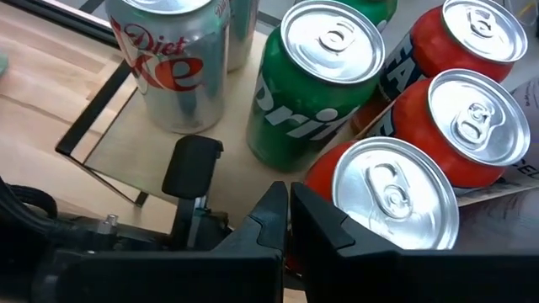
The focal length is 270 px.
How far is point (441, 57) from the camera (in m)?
0.161
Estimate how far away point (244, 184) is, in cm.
22.4
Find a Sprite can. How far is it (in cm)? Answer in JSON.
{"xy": [316, 80], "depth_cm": 12.8}
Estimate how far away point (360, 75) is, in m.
0.132
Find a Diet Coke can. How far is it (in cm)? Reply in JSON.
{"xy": [173, 62], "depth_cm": 14.6}
